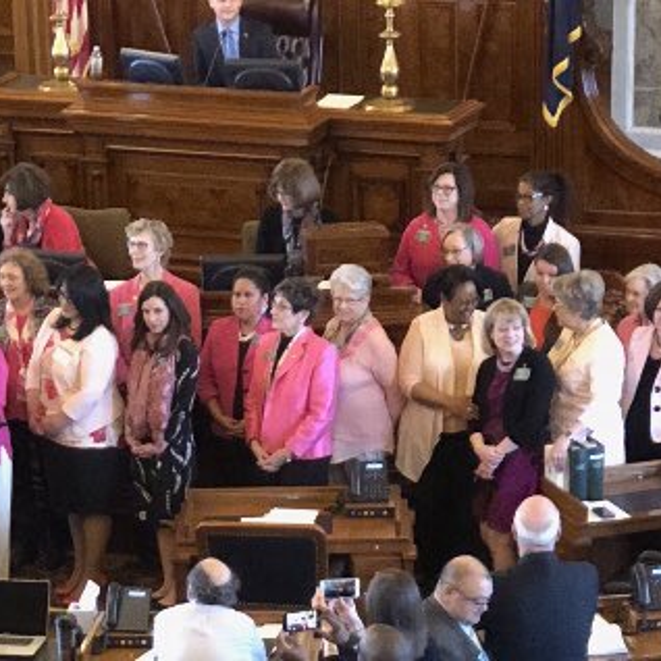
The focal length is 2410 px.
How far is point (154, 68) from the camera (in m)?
12.773
